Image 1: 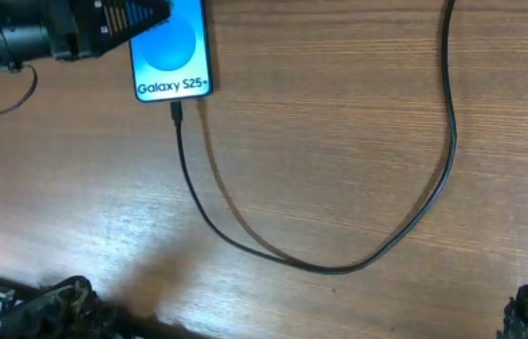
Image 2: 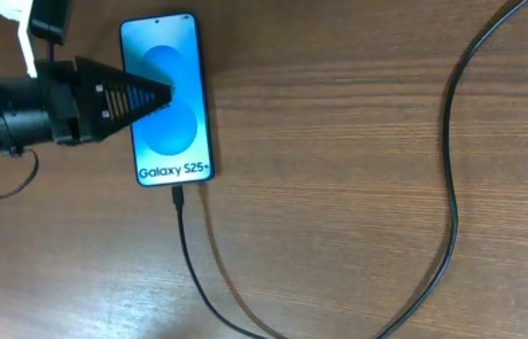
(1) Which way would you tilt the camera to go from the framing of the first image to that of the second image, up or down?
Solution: up
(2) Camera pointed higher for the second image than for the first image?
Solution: yes
